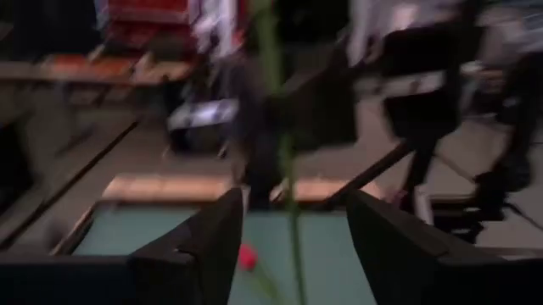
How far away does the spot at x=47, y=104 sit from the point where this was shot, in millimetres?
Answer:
3847 millimetres
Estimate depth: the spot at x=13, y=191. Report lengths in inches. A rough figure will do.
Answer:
78 inches
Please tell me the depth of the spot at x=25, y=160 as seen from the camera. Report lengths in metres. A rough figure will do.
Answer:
2.09 metres
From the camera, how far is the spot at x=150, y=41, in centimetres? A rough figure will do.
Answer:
316 centimetres
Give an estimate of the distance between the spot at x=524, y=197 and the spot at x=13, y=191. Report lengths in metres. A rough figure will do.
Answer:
4.12 metres
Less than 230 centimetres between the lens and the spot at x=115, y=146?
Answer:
no
